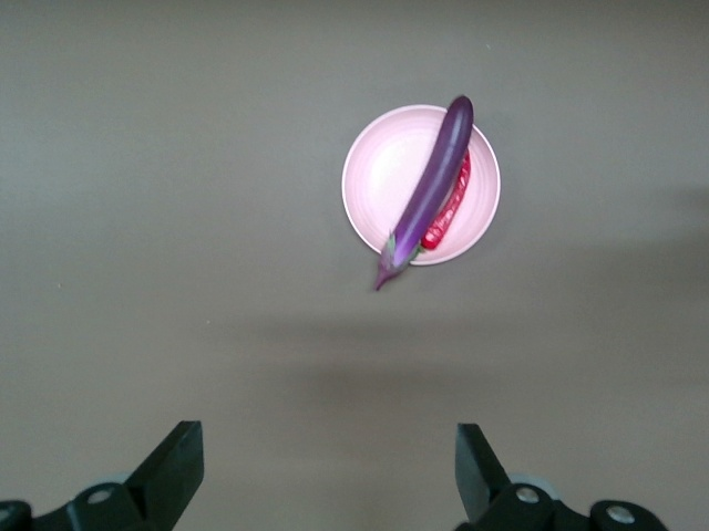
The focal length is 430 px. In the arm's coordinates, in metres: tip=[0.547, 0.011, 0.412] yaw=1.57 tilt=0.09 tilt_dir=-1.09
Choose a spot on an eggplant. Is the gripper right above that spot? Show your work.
Eggplant: at (428, 193)
Spot straight below the gripper: (374, 276)
Error right in the picture ≈ 0.066 m
Error up in the picture ≈ 0.106 m
Picture right, in the arm's axes = (cos(yaw), sin(yaw)) = (cos(1.57), sin(1.57)) = (0.001, 1.000)
Picture up, in the arm's axes = (-sin(yaw), cos(yaw)) = (-1.000, 0.001)
Move = error right × picture right + error up × picture up = 0.066 × (0.001, 1.000) + 0.106 × (-1.000, 0.001) = (-0.106, 0.066) m
Target = tip + move = (0.547, 0.011) + (-0.106, 0.066) = (0.441, 0.077) m
Length of the move = √((-0.106)² + 0.066²) = 0.125 m
Lined up (within 0.02 m)? 0.125 ≥ 0.02, so no
